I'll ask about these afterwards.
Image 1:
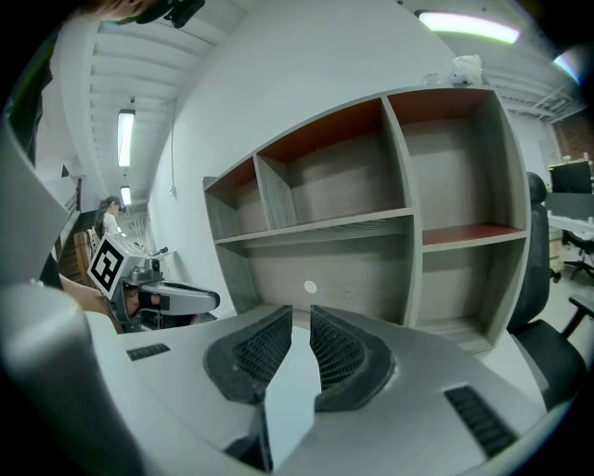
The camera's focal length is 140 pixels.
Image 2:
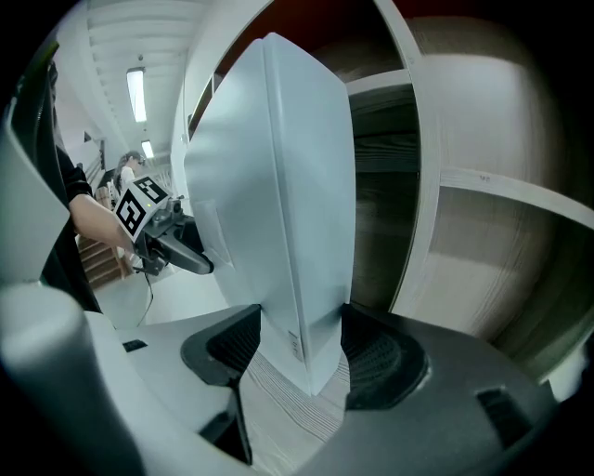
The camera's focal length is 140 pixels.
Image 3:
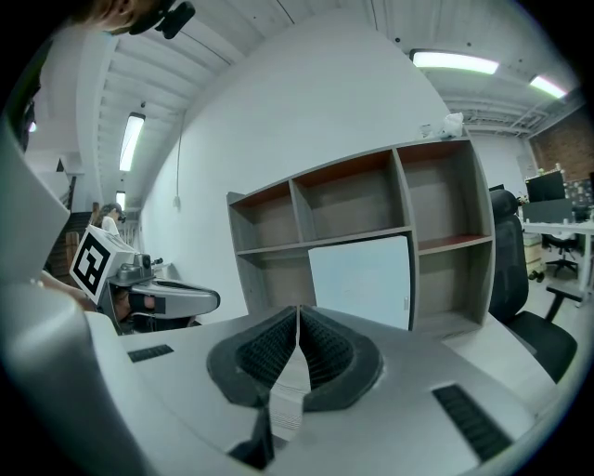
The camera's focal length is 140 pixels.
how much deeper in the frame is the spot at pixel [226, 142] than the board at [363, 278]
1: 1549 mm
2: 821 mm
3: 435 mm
3: 435 mm
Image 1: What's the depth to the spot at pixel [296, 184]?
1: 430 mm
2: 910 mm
1: 430 mm
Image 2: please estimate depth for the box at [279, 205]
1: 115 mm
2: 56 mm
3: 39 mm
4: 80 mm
2: 56 mm
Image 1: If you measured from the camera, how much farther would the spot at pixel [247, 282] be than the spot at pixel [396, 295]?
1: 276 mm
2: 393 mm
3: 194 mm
1: 276 mm
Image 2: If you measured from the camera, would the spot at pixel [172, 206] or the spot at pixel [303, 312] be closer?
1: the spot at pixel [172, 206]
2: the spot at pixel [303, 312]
2: the spot at pixel [303, 312]
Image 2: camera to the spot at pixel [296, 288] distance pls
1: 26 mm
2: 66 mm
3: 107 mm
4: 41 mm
2: 66 mm
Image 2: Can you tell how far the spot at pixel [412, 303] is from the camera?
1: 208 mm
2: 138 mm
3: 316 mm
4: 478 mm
1: 208 mm
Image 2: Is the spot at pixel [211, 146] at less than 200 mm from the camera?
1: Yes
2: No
1: Yes
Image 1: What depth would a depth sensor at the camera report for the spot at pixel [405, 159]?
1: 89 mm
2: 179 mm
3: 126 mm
2: 179 mm
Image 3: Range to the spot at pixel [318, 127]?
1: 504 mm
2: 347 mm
1: 504 mm
